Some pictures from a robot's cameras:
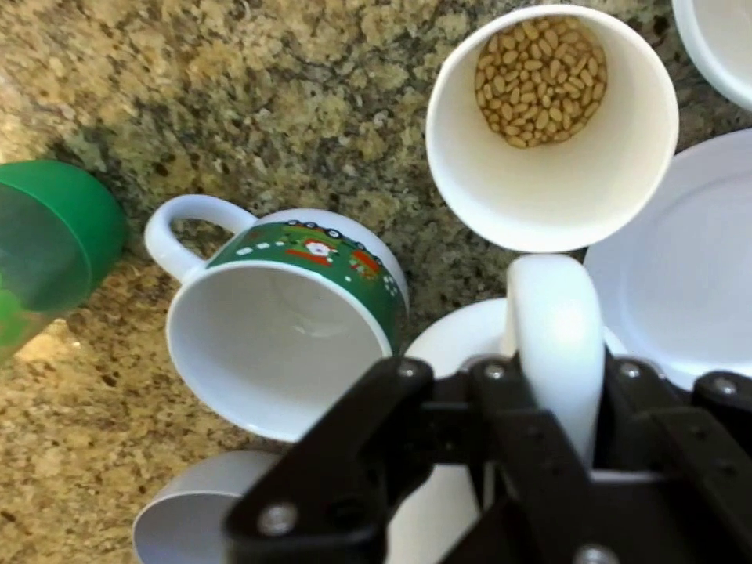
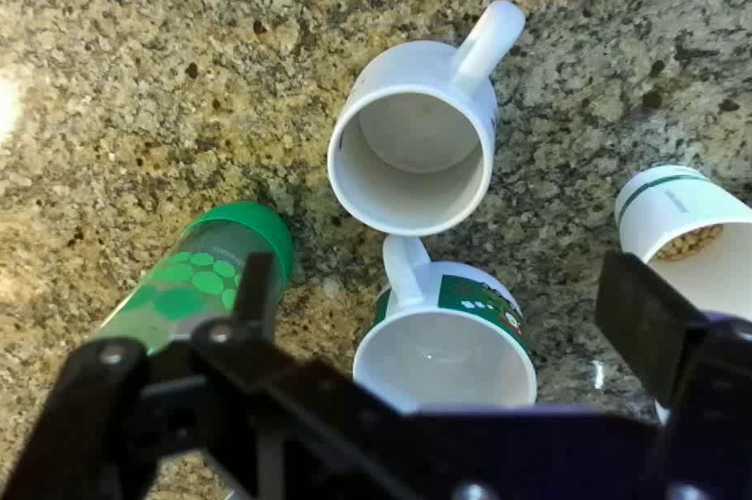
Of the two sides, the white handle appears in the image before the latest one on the left.
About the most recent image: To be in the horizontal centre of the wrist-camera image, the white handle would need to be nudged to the left.
